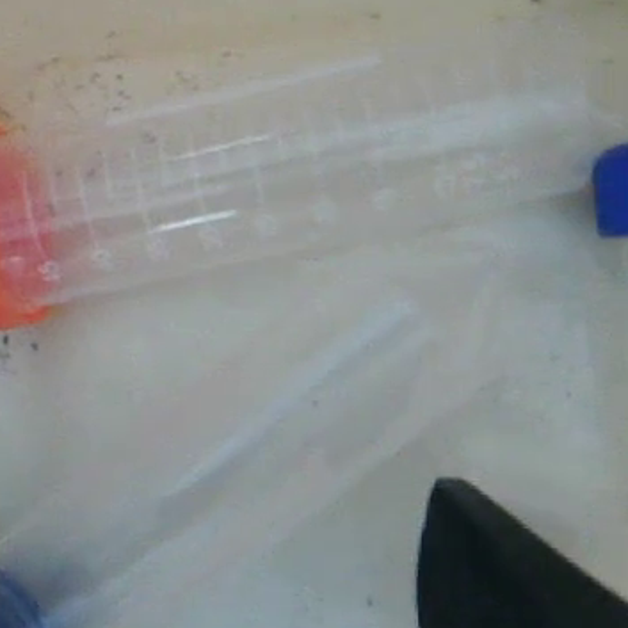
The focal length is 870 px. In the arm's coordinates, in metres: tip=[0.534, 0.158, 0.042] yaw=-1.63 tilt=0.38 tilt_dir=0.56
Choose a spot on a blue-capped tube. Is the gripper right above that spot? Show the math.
Blue-capped tube: pixel (230, 458)
Spot straight below the gripper: (253, 476)
Offset right in the image: about -0.004 m
Offset up in the image: about 0.004 m
Image right, in the arm's axes = (cos(yaw), sin(yaw)) = (cos(-1.63), sin(-1.63)) = (-0.059, -0.998)
Image up, in the arm's axes = (-sin(yaw), cos(yaw)) = (0.998, -0.059)
Move = offset right * image right + offset up * image up = -0.004 * (-0.059, -0.998) + 0.004 * (0.998, -0.059) = (0.004, 0.004) m
Goal = tip + move = (0.534, 0.158) + (0.004, 0.004) = (0.538, 0.162) m
Distance to move = sqrt(0.004^2 + 0.004^2) = 0.006 m
Lined up (within 0.02 m)? 0.006 < 0.02, so yes
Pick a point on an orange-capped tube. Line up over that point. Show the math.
Orange-capped tube: pixel (248, 189)
Spot straight below the gripper: (253, 476)
Offset right in the image: about -0.001 m
Offset up in the image: about 0.052 m
Image right, in the arm's axes = (cos(yaw), sin(yaw)) = (cos(-1.63), sin(-1.63)) = (-0.059, -0.998)
Image up, in the arm's axes = (-sin(yaw), cos(yaw)) = (0.998, -0.059)
Move = offset right * image right + offset up * image up = -0.001 * (-0.059, -0.998) + 0.052 * (0.998, -0.059) = (0.052, -0.002) m
Goal = tip + move = (0.534, 0.158) + (0.052, -0.002) = (0.586, 0.156) m
Distance to move = sqrt(0.052^2 + (-0.002)^2) = 0.052 m
Lined up before the move (within 0.02 m)? 0.052 >= 0.02, so no
